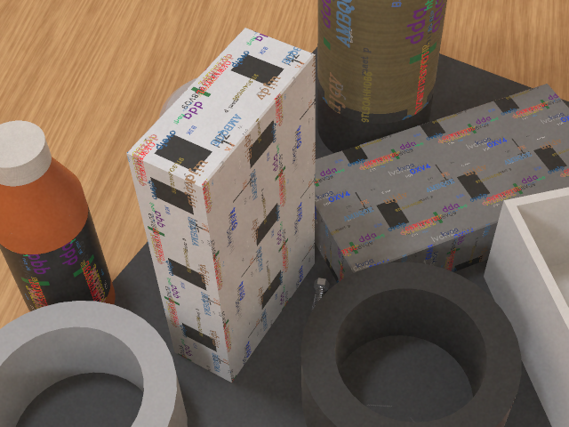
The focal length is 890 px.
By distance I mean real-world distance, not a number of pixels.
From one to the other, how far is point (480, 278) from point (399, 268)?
3.01 inches

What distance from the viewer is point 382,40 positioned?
1.643 ft

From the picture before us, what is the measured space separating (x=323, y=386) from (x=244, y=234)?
0.08 m

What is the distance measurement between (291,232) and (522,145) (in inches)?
6.52

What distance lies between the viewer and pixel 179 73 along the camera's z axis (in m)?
0.65

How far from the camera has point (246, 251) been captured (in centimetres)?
42.9

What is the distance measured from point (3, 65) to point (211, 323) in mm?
314

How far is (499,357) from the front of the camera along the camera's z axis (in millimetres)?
440

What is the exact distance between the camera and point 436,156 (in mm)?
538

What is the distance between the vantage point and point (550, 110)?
560 mm

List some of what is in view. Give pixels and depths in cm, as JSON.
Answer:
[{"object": "bottle", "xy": [42, 220], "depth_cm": 43.3}, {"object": "box", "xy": [231, 198], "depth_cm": 38.8}]

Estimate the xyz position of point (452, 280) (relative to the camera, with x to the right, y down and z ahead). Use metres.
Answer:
(0.089, 0.036, 0.469)

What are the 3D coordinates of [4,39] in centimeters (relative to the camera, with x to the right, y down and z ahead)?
(-21.0, -13.0, 67.3)

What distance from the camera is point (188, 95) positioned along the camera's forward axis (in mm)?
391

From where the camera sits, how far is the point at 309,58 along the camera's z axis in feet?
1.33
